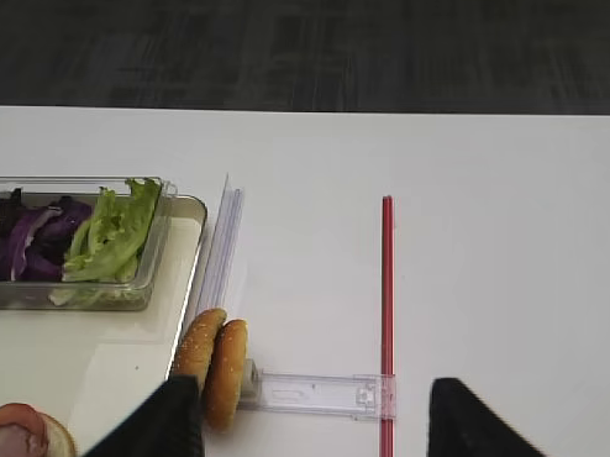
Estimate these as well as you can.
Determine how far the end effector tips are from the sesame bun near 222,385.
34.0 centimeters
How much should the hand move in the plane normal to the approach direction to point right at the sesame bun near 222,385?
left 6.7 centimeters and down 17.9 centimeters
